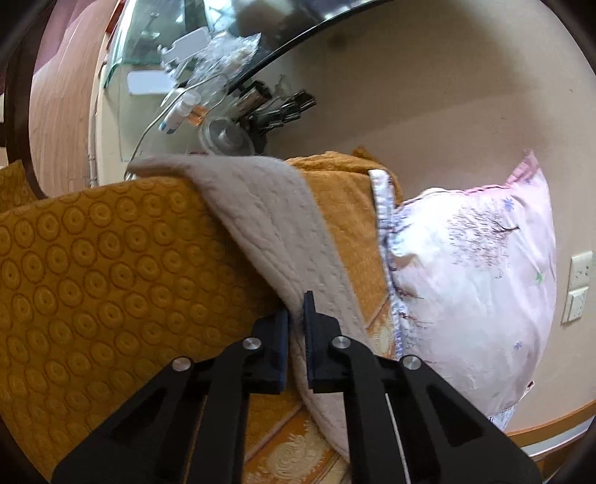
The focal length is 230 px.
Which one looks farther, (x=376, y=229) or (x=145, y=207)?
(x=376, y=229)

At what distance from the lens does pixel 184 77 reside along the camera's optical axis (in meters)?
0.36

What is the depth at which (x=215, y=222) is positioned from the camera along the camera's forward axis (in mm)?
105

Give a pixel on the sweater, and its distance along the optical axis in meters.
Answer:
(260,212), 0.114 meters

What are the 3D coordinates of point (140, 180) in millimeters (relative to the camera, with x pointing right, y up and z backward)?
(-68, 28, -81)

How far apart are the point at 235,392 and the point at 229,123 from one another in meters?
0.51

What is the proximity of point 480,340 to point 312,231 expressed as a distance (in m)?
0.34

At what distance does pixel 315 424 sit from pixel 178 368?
0.411ft

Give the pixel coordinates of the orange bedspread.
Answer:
(93, 260)

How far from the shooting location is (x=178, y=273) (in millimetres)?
86

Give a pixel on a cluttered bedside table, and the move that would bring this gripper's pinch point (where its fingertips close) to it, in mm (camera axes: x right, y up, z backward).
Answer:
[208,93], offset (-181, 343, -242)

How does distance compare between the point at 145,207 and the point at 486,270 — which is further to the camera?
the point at 486,270

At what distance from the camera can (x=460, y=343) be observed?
0.862ft

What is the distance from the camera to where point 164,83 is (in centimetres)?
33.1

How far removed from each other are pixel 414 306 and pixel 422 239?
0.341ft

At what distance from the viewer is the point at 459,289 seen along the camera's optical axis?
26.1 cm

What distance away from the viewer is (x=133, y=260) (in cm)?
7.2

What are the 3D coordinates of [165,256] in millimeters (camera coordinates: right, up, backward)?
(-54, -5, -83)

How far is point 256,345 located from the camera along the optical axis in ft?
0.25

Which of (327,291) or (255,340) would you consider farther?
(327,291)
